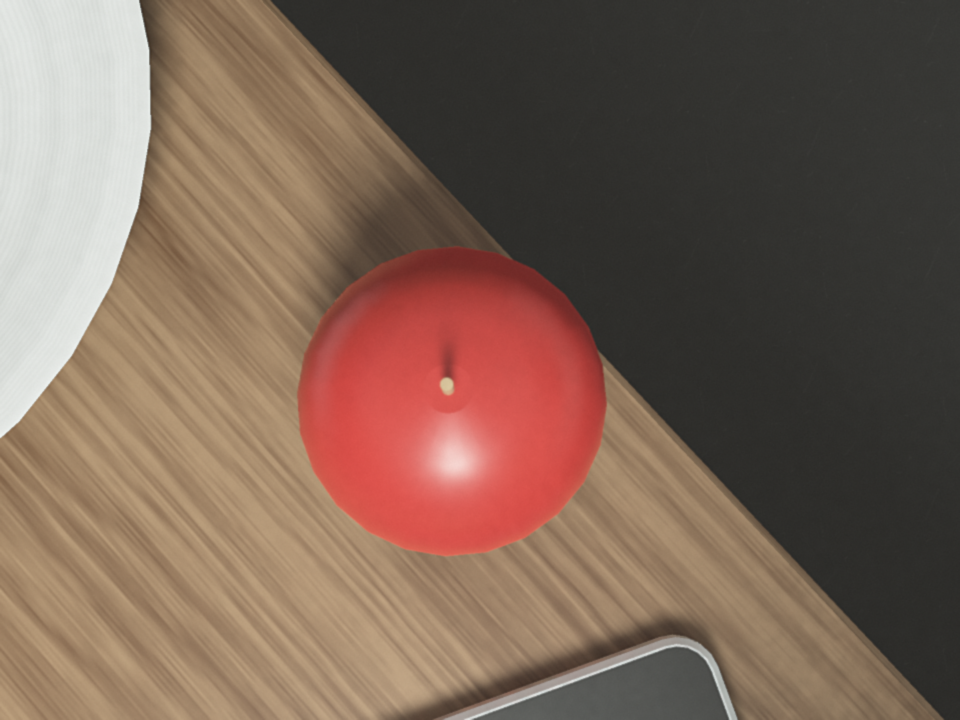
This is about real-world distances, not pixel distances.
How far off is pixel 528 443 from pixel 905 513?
3.447 feet

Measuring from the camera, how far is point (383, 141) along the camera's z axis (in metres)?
0.317

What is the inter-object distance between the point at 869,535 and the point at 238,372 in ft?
3.324

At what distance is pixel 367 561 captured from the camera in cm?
30.5

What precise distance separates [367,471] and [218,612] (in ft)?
0.262

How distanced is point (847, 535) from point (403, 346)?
104.3 centimetres

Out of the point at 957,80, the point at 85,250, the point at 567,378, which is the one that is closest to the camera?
the point at 567,378

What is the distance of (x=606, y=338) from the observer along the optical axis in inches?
48.17

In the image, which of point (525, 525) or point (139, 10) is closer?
point (525, 525)

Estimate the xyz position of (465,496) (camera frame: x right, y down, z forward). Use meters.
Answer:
(-0.003, 0.028, 0.248)

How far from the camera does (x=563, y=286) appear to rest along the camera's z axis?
122.9cm

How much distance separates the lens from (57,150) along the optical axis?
11.98 inches

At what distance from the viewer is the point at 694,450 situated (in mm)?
1211

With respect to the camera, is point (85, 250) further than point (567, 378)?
Yes

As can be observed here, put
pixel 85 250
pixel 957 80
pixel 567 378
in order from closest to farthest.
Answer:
pixel 567 378 → pixel 85 250 → pixel 957 80

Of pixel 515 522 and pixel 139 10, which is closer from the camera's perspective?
pixel 515 522

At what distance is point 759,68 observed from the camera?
1253mm

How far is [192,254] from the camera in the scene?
314 millimetres

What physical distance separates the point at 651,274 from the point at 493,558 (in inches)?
37.44

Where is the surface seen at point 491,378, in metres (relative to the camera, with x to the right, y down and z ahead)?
(0.002, 0.004, 0.246)

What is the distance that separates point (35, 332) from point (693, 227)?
1006 millimetres

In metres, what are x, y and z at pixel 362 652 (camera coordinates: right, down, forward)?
(-0.030, 0.074, 0.303)

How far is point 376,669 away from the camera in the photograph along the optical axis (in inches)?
11.91
